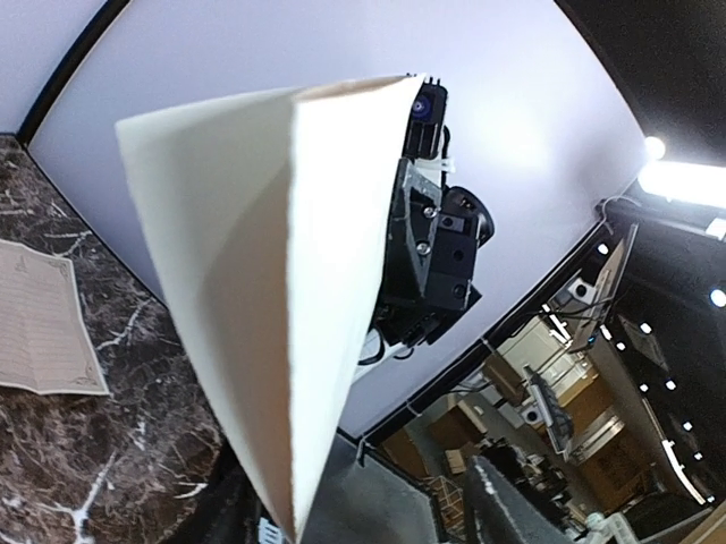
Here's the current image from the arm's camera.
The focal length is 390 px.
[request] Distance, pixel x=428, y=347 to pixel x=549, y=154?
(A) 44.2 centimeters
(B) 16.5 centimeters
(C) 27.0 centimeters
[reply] A
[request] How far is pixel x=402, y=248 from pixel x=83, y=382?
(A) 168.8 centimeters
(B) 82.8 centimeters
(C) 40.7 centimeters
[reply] C
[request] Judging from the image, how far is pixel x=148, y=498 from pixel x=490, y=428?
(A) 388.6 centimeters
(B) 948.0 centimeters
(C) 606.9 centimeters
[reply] A
